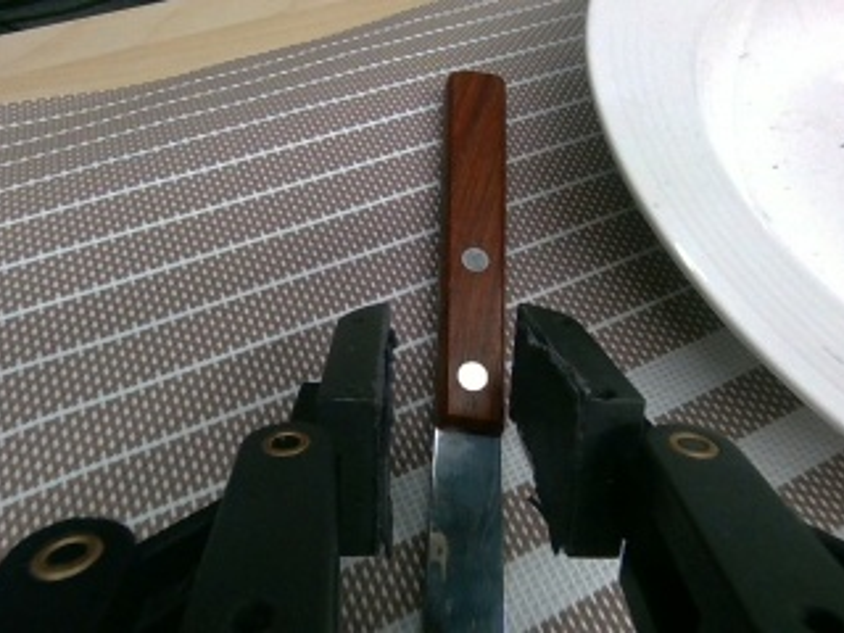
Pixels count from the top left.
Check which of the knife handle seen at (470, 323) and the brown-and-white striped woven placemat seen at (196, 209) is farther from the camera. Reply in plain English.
Of the knife handle seen at (470, 323) and the brown-and-white striped woven placemat seen at (196, 209), the one farther from the camera is the brown-and-white striped woven placemat.
